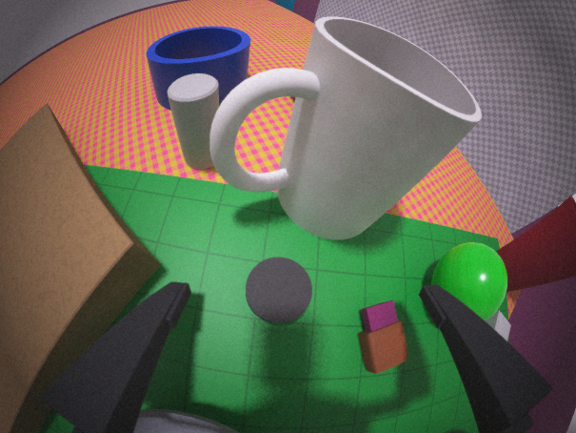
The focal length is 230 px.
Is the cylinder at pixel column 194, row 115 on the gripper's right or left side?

Left for the cylinder at pixel column 194, row 115.

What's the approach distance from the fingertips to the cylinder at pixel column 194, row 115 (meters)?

Approximately 0.045 m.

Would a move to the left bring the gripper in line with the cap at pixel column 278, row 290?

yes

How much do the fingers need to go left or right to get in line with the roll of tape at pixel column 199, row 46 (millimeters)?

103 mm to the left to line up with the roll of tape at pixel column 199, row 46.

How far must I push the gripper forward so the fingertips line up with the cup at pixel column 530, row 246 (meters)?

Roughly 0.027 m ahead of the tips.

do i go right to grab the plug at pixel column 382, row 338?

yes

